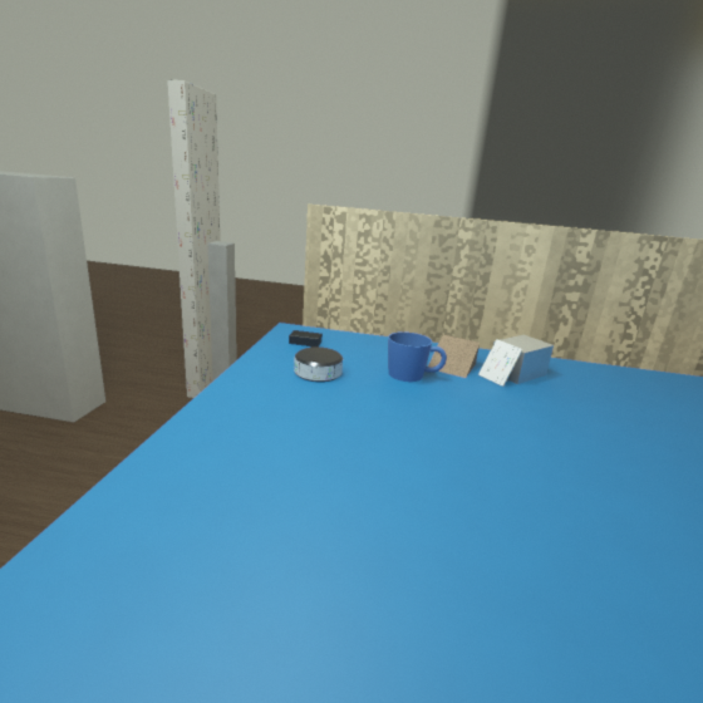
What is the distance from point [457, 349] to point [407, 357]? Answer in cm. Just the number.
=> 15.6
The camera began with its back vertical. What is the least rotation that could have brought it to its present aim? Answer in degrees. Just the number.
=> 21
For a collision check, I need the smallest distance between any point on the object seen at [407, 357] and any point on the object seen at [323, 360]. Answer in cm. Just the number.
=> 8.2
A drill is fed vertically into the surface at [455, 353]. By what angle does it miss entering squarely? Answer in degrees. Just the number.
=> 30
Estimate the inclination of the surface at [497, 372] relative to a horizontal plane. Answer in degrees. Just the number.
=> 62
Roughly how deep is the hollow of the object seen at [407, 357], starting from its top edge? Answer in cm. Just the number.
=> 6.6
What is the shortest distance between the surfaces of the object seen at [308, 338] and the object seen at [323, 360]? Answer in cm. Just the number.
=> 8.4
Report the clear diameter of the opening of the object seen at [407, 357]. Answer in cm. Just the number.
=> 7.4
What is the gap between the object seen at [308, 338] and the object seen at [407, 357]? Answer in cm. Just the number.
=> 16.3
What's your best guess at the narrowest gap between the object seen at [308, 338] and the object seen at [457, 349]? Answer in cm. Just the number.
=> 22.4
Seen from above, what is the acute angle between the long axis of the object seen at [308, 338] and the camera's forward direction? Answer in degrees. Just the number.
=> 83
